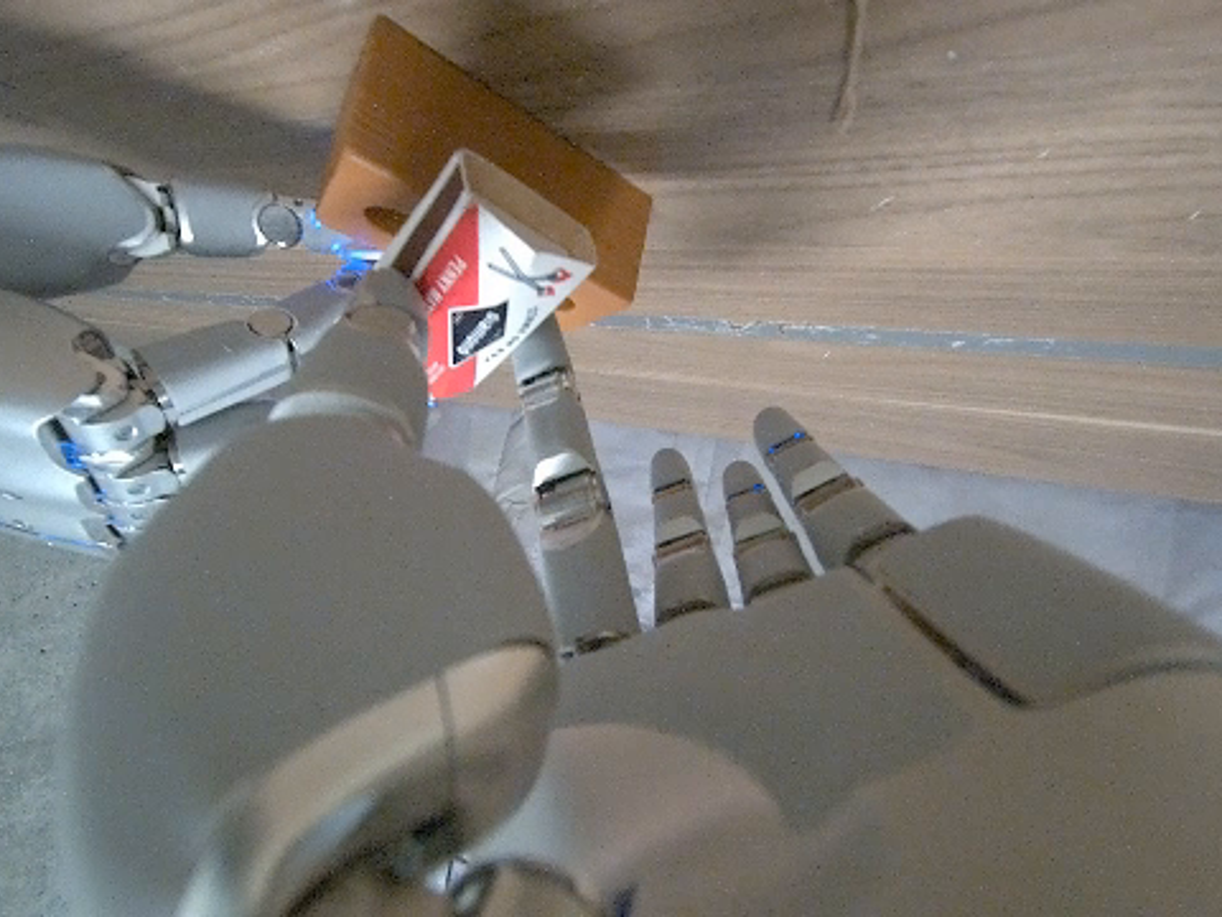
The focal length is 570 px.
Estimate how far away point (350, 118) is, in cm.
15.1
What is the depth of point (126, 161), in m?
0.264
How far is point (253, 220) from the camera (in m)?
0.190
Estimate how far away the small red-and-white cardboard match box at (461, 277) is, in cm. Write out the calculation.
Physical size ≈ 3.6 cm
Endpoints: (397, 232), (534, 330)
Apparent size = √((534 - 397)² + (330 - 232)²) = 168 px
Distance = focal length · physical size / apparent size = 570 · 3.6 / 168 = 12.2 cm
